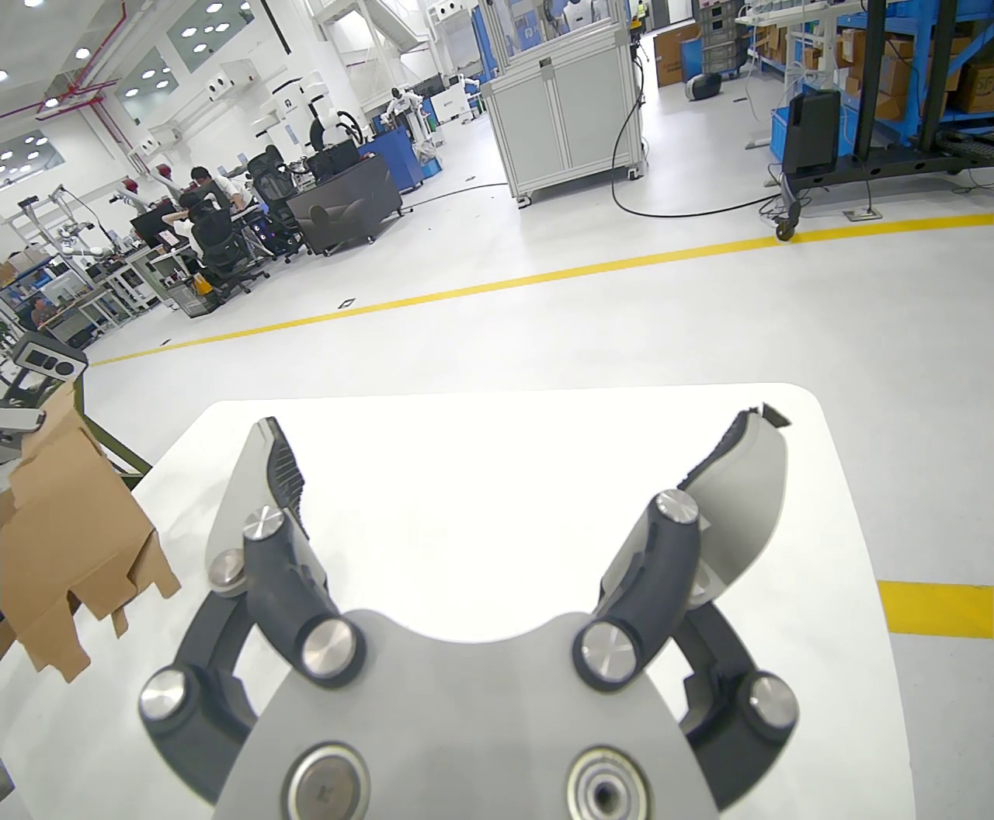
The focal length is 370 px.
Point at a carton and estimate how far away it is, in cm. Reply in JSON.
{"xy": [668, 41], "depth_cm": 398.0}
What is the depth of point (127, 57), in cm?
490.6
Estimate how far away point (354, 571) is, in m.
0.381
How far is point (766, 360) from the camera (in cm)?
111.9
